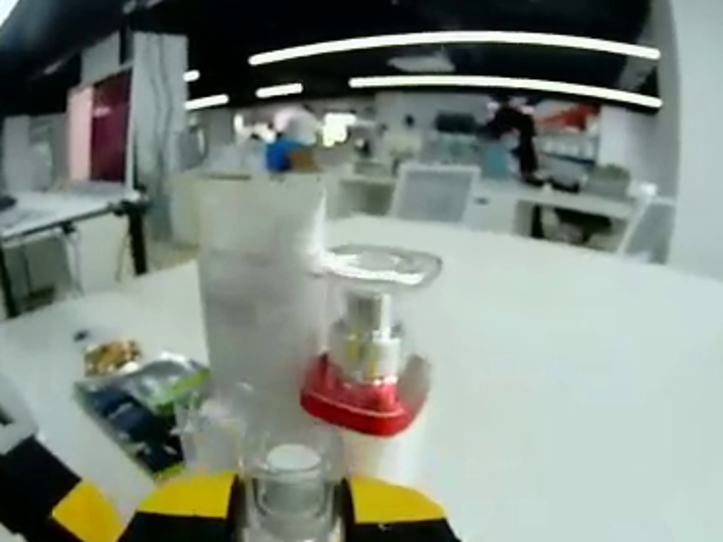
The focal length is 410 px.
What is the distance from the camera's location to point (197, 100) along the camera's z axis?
182.03 inches

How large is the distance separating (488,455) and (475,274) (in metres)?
0.454

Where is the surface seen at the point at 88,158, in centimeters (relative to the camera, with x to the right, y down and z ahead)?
(-55.2, -24.3, 69.1)

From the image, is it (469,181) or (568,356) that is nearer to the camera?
(568,356)

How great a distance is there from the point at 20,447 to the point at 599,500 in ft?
1.038

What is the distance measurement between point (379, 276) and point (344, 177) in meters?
2.725

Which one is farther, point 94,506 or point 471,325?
point 471,325

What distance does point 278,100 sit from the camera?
4739 millimetres

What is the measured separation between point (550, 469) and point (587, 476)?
31 mm

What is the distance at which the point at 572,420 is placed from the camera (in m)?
0.305

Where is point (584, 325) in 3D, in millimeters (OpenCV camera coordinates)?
(305, 69, 499)

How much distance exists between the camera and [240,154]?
3.366 metres

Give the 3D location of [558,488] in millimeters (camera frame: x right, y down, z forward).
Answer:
(142, 145, 232)

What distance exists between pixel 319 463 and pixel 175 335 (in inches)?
15.01

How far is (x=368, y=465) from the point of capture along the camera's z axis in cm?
11.9

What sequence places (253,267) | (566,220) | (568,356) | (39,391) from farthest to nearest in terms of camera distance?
1. (566,220)
2. (568,356)
3. (39,391)
4. (253,267)

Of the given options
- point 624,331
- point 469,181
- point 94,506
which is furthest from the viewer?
point 469,181

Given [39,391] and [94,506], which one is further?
[39,391]

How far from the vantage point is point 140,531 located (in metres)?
0.063

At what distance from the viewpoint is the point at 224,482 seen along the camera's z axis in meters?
0.094

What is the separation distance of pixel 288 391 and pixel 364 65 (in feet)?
17.020

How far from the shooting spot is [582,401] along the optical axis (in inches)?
13.10

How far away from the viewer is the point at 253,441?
4.35 inches
